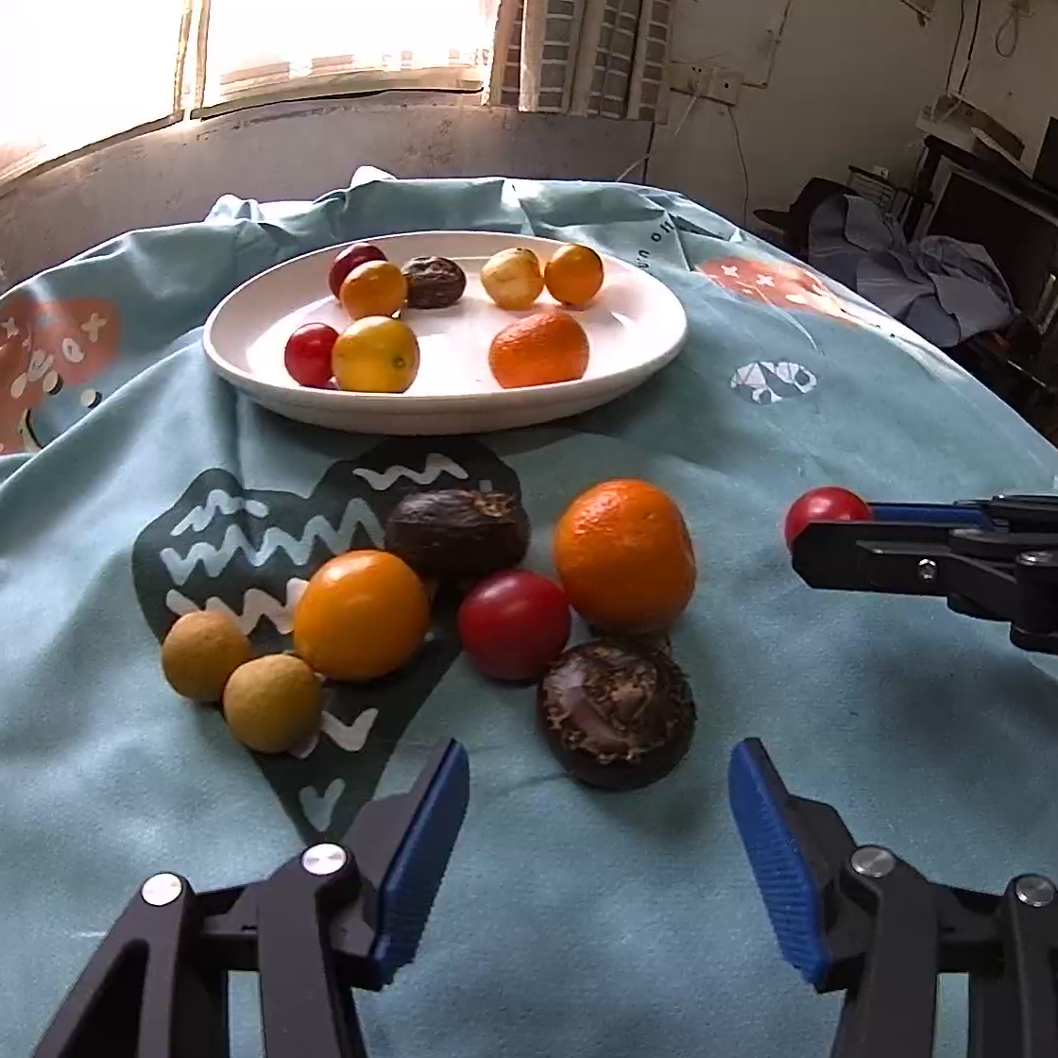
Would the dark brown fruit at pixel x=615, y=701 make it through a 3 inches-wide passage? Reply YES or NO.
YES

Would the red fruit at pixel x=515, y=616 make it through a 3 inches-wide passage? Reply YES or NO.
YES

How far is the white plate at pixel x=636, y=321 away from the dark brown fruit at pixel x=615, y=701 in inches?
The segment joining the white plate at pixel x=636, y=321 and the dark brown fruit at pixel x=615, y=701 has a length of 9.9 inches.

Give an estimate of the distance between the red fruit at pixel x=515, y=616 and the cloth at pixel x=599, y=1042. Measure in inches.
The real-world distance between the red fruit at pixel x=515, y=616 and the cloth at pixel x=599, y=1042 is approximately 4.4 inches.

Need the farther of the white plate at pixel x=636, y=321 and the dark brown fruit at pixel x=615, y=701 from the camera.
Of the pair the white plate at pixel x=636, y=321 and the dark brown fruit at pixel x=615, y=701, the one farther out is the white plate.

